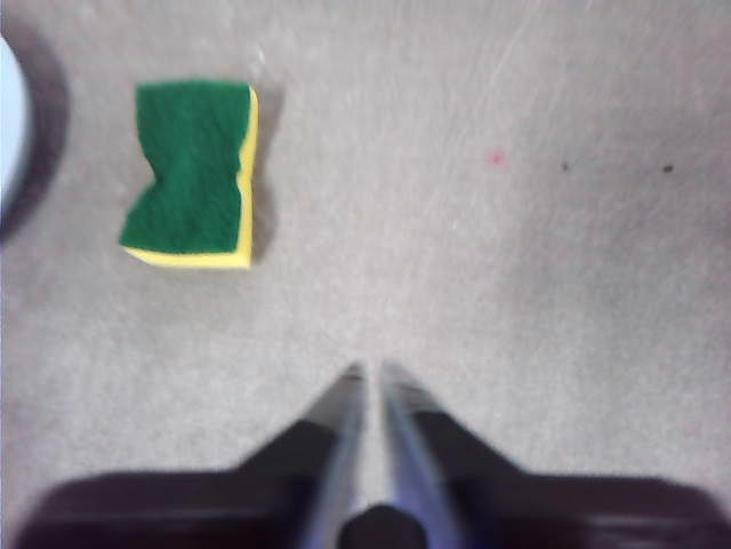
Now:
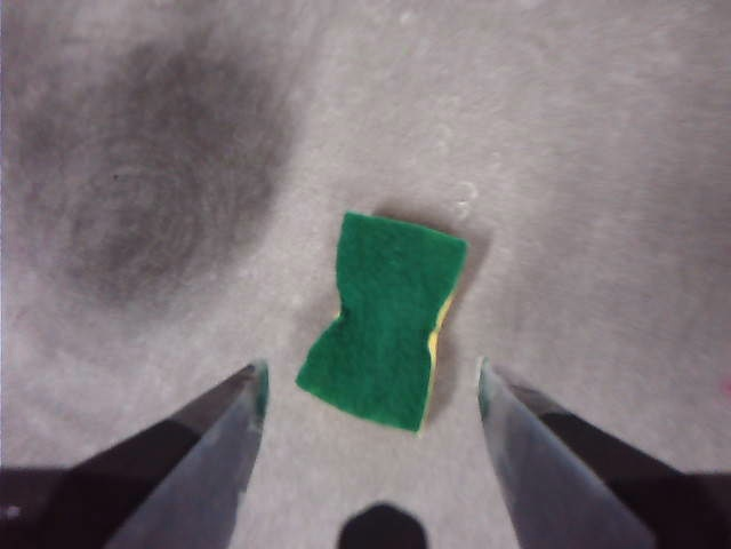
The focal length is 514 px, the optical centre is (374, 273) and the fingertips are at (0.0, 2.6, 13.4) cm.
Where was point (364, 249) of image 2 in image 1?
[157, 110]
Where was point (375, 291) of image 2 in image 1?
[175, 144]
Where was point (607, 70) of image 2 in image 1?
out of view
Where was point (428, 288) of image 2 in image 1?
[224, 132]
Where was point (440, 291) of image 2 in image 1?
[235, 131]
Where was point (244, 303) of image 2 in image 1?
[71, 204]
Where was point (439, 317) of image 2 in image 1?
[242, 157]
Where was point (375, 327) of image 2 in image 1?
[182, 176]
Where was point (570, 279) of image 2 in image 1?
[356, 109]
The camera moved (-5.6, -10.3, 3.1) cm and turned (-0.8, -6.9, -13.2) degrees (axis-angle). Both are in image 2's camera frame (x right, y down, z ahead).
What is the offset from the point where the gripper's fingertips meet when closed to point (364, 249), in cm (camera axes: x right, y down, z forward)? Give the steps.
In image 1: (157, 110)
Lens distortion: small
Without the rotation = (157, 110) rotated by (0.8, 6.9, 13.2) degrees = (267, 71)
Disparity in y = 71 − 249 = -178 px
Pixels from centre = 71 − 273 = -202 px
Depth = (focal length × move down − pixels from centre × move ahead) ÷ disparity = (514 × (-10.3) − (-202) × 3.1) ÷ (-178) = (-5294.2 − (-626.2)) ÷ (-178) = -4668 ÷ (-178) = 26.2 cm
Right of the camera = (x − centre x) × depth ÷ focal length = (364 − 374) × 26.2 ÷ 514 = -0.5 cm
Down from the camera = (y − centre y) × depth ÷ focal length = (249 − 273) × 26.2 ÷ 514 = -1.2 cm
Offset = (right, down, depth) − fingertips = (-0.5, -1.2, 26.2) − (0.0, 2.6, 13.4) = (-0.5, -3.8, 12.8) cm
Would closing now pinch that exact spot? no
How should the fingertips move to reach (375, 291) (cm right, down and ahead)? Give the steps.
In image 1: (175, 144)
Lens distortion: small
Without the rotation = (175, 144) rotated by (0.8, 6.9, 13.2) degrees = (276, 107)
Disparity in y = 107 − 291 = -184 px
Pixels from centre = 107 − 273 = -166 px
Depth = (focal length × move down − pixels from centre × move ahead) ÷ disparity = (514 × (-10.3) − (-166) × 3.1) ÷ (-184) = (-5294.2 − (-514.6)) ÷ (-184) = -4779.6 ÷ (-184) = 26.0 cm
Right of the camera = (x − centre x) × depth ÷ focal length = (375 − 374) × 26.0 ÷ 514 = 0.1 cm
Down from the camera = (y − centre y) × depth ÷ focal length = (291 − 273) × 26.0 ÷ 514 = 0.9 cm
Offset = (right, down, depth) − fingertips = (0.1, 0.9, 26.0) − (0.0, 2.6, 13.4) = (0.1, -1.7, 12.6) cm
Would closing now pinch that exact spot? no
